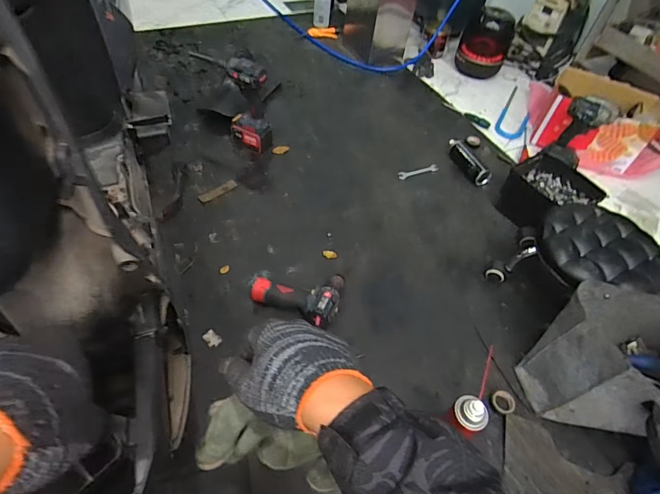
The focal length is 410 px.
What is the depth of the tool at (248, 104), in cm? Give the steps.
Edge pixels: (246, 58), (246, 147)
True size across the line of sight ≈ 26.7 cm
Size in pixels = 147 − 58 = 89 px
Depth = focal length × true size ÷ size in pixels = 410 × 26.7 ÷ 89 = 123.0 cm
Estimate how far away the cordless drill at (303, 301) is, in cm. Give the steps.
Edge pixels: (250, 298), (341, 296)
True size across the line of sight ≈ 21.6 cm
Size in pixels = √((341 − 250)² + (298 − 296)²) = 91 px
Depth = focal length × true size ÷ size in pixels = 410 × 21.6 ÷ 91 = 97.3 cm
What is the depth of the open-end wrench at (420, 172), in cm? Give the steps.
Edge pixels: (397, 177), (438, 167)
True size across the line of sight ≈ 13.0 cm
Size in pixels = √((438 − 397)² + (177 − 167)²) = 42 px
Depth = focal length × true size ÷ size in pixels = 410 × 13.0 ÷ 42 = 126.9 cm
